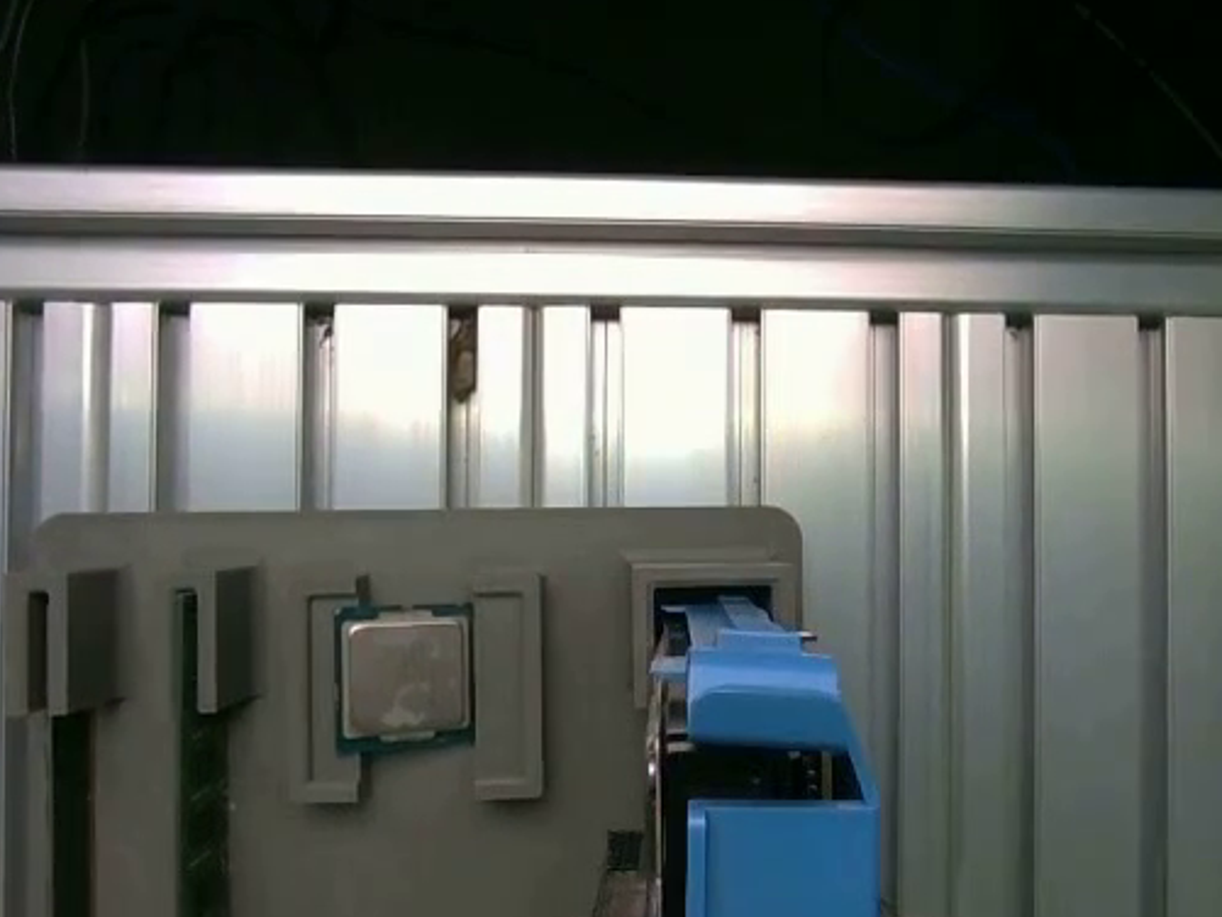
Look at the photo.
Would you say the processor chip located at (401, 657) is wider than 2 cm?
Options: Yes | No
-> Yes
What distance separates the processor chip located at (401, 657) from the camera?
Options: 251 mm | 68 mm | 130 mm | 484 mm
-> 251 mm
